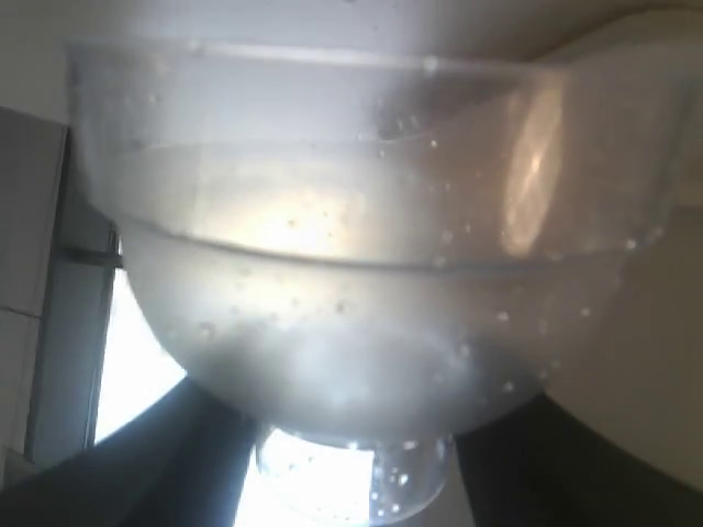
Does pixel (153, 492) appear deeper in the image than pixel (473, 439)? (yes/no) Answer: no
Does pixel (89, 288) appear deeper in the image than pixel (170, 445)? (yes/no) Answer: yes
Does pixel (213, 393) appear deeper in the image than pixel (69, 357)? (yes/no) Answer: no
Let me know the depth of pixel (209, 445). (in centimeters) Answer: about 8.3 cm
